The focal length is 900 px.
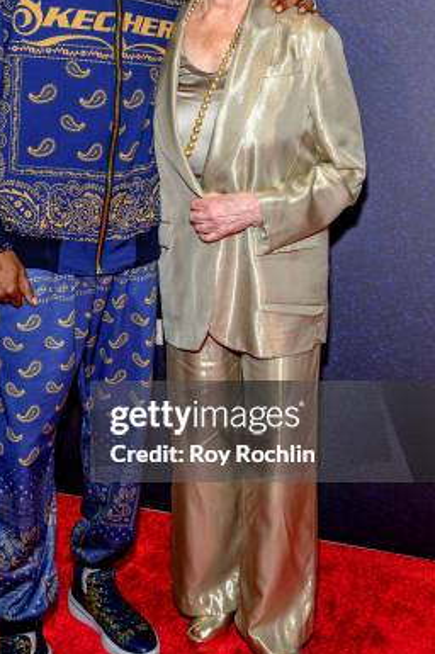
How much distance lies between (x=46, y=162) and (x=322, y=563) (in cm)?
168

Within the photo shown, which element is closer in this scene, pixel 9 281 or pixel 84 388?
pixel 9 281

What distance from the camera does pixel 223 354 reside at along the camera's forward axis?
7.65ft

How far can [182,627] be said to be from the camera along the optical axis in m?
2.65

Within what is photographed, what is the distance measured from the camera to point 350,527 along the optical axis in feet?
10.3

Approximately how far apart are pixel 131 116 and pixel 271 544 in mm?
1146

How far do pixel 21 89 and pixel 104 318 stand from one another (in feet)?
2.07

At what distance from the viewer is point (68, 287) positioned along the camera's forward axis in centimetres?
212

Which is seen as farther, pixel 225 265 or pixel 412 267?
pixel 412 267

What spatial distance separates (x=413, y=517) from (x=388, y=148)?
1.22m

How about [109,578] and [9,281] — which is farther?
[109,578]

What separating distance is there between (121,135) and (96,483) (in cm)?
100

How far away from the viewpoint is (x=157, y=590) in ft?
9.32

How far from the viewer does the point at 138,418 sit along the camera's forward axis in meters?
2.44

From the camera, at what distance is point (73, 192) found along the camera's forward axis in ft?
6.78

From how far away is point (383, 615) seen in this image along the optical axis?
2.74 meters

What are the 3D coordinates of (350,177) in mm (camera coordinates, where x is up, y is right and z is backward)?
(356, 317, -2139)

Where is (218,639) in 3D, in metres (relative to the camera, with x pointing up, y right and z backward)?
(-0.87, 0.00, -2.59)

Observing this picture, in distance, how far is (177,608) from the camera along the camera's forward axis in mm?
2639

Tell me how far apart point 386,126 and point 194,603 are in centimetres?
147

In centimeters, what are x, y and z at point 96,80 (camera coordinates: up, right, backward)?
(56, -28, -201)
